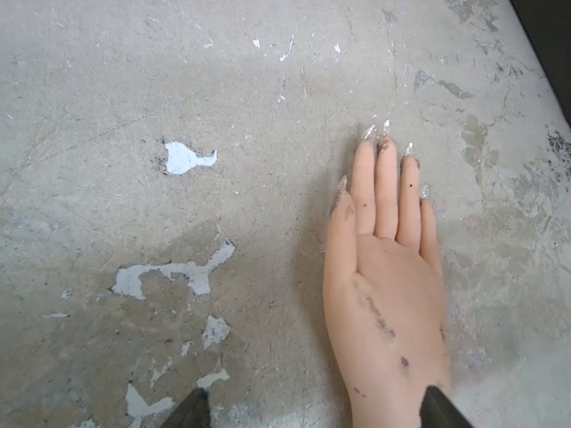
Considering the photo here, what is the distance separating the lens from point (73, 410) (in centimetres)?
14.9

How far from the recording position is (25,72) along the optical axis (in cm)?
19.9

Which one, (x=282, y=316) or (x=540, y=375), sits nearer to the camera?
(x=282, y=316)

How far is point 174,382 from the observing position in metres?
0.161

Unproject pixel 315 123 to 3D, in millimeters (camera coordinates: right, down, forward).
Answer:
(24, -63, 242)

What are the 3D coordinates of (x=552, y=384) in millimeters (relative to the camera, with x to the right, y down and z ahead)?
(201, 120, 215)

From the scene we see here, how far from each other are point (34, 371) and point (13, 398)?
0.036 feet

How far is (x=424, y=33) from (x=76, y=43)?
0.304 meters

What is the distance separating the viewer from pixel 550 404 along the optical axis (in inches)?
8.19

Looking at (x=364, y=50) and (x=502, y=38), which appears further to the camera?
(x=502, y=38)

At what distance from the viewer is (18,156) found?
0.182 meters

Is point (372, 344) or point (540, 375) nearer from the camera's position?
point (372, 344)

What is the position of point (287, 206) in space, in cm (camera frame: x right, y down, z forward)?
(0.3, -0.4, 21.1)

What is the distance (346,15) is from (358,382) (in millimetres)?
292

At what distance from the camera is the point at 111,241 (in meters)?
0.178

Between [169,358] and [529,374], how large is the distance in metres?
0.245

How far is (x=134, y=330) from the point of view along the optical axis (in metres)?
0.165

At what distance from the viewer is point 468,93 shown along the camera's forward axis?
12.18 inches

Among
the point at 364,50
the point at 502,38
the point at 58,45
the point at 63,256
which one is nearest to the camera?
the point at 63,256

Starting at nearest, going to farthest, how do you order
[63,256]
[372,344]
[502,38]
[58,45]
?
[372,344] → [63,256] → [58,45] → [502,38]

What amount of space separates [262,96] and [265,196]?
0.075 meters

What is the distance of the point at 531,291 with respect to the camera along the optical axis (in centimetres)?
24.0

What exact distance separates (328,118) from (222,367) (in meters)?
0.177
